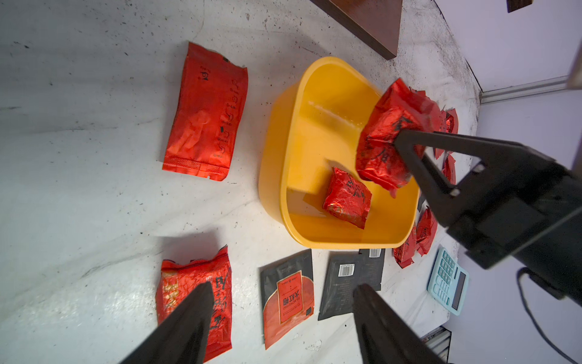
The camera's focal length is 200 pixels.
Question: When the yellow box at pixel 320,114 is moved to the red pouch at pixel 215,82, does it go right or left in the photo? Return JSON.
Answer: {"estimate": "left"}

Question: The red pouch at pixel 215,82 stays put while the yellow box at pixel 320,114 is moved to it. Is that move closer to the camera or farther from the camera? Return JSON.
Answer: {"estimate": "closer"}

